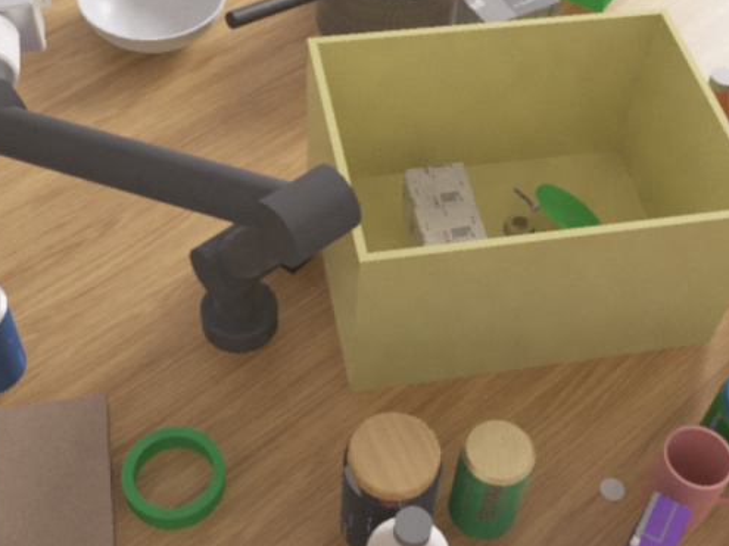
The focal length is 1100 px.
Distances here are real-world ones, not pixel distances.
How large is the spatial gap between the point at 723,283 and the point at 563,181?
0.927 feet

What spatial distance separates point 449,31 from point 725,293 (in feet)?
1.301

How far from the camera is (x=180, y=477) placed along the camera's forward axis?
42.43 inches

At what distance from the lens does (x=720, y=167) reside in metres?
1.111

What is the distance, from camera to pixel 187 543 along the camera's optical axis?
1.037m

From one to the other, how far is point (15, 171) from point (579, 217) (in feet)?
2.171

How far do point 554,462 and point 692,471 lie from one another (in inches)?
5.29

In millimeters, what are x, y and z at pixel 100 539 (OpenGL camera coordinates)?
(-241, -243, -1014)

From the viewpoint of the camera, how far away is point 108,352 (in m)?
1.161

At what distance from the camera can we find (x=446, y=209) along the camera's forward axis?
1201 millimetres

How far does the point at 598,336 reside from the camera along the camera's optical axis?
1.148m

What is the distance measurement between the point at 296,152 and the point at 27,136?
427mm

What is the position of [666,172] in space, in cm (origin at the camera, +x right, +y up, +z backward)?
(34.2, 11.3, -124.0)

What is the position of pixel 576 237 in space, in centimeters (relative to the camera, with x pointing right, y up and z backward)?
(19.4, 3.2, -100.2)

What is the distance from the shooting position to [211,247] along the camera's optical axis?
1.070m

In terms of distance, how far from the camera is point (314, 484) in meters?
1.079

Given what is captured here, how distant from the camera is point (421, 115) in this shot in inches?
49.55

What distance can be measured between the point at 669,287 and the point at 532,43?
1.017ft
